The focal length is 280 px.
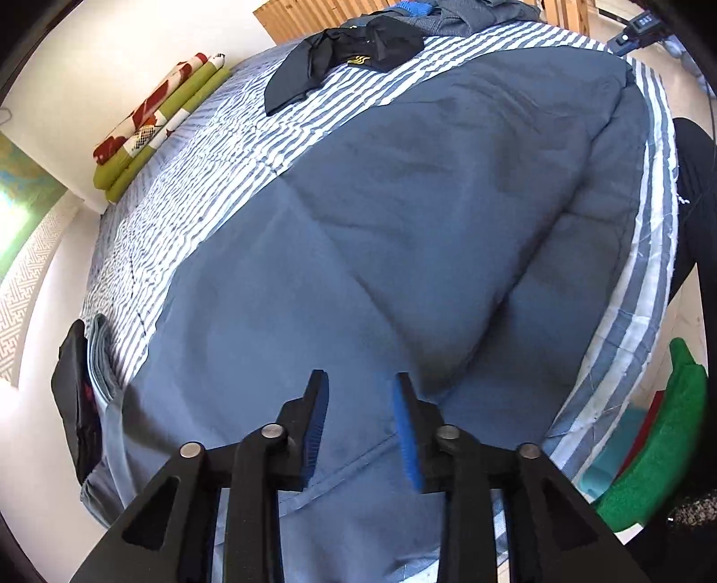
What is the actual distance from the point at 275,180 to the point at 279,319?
0.154m

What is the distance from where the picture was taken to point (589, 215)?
5.05 inches

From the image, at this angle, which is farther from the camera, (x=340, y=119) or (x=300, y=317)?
(x=340, y=119)

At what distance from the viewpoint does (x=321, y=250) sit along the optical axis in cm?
19.1

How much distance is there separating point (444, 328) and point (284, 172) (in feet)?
0.722

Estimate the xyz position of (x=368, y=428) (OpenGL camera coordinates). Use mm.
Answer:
(4, -66, -142)

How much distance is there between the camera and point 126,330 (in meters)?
0.318

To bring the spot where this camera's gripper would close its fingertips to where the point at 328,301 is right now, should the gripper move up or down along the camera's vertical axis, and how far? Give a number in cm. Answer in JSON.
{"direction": "up", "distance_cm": 3.9}

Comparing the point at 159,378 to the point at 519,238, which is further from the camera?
the point at 159,378

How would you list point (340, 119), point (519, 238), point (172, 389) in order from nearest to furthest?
point (519, 238) → point (172, 389) → point (340, 119)

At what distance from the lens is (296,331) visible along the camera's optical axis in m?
0.176

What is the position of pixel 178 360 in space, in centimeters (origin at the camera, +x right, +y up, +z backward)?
(-16.9, -4.8, -21.5)

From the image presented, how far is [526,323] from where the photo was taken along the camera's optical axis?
128 mm

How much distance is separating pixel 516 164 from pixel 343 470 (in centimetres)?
23.3

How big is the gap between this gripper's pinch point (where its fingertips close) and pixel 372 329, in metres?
0.035

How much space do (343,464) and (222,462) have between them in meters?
0.091

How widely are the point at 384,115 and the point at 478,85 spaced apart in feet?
0.375

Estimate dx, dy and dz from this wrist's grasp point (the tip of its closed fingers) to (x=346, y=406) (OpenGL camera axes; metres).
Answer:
(-0.008, -0.021, -0.019)

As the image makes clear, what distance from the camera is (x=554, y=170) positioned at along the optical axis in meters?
0.145

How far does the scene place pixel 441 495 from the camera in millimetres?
116

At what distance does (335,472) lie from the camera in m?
0.141

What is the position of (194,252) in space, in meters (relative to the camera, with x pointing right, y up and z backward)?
(-0.185, 0.063, -0.266)

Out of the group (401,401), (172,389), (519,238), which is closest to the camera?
(401,401)

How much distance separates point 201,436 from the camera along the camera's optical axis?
18.2cm

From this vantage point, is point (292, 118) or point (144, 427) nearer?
point (144, 427)

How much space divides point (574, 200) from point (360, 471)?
21.9 centimetres

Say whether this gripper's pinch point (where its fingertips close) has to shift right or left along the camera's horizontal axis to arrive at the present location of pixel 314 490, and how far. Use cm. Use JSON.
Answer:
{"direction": "left", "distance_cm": 2.8}
